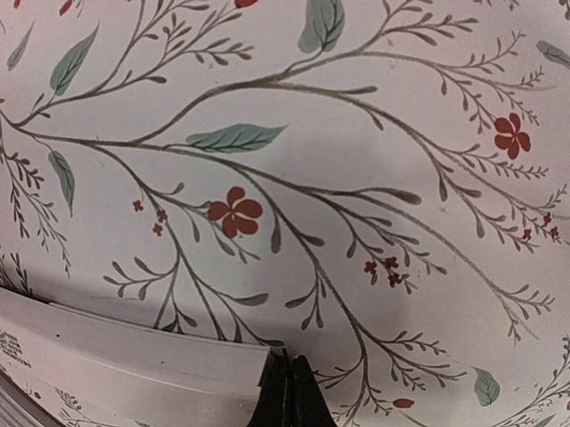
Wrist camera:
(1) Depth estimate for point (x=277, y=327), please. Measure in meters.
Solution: roughly 0.092 m
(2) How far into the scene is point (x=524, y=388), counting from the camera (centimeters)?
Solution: roughly 8.6 cm
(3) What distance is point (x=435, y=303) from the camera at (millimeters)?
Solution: roughly 85 mm
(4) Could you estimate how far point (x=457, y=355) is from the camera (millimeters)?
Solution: roughly 87 mm
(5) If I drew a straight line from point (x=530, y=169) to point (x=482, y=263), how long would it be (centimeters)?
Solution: roughly 3.4 cm
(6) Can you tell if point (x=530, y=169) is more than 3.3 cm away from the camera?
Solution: yes
